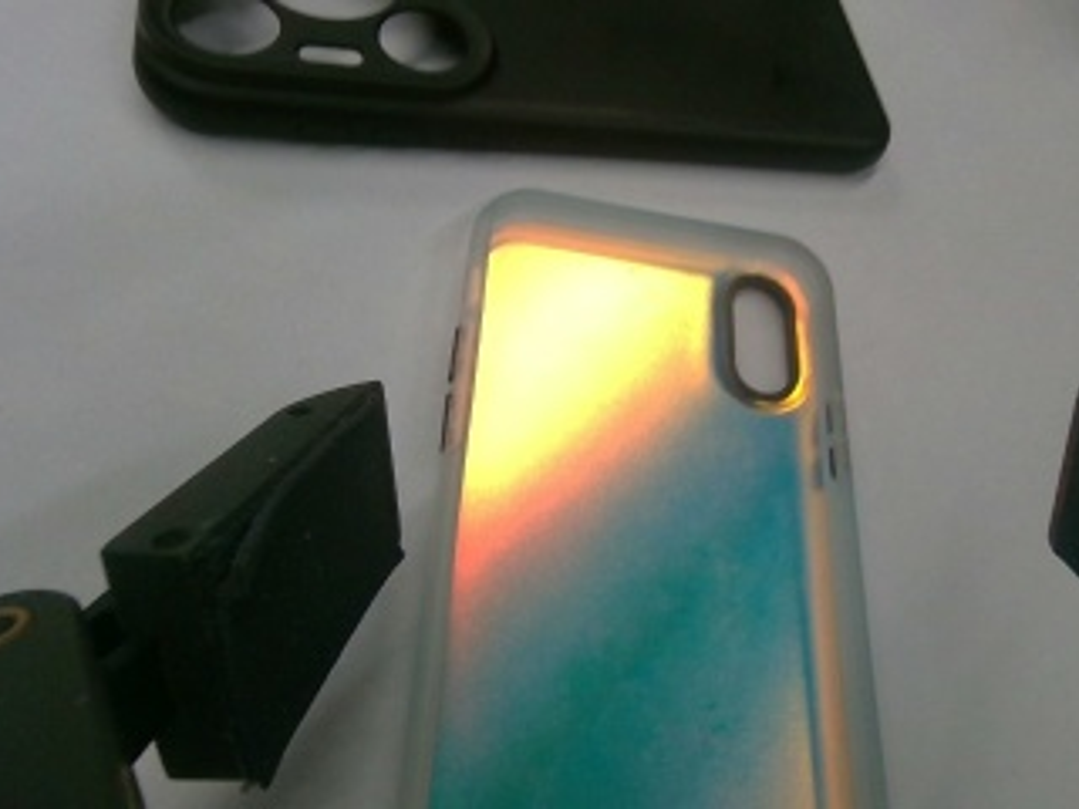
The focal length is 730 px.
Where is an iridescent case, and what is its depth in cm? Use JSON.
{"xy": [645, 675], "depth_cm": 12.3}
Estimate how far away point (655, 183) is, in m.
0.167
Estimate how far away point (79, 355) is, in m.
0.117
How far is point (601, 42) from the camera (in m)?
0.166
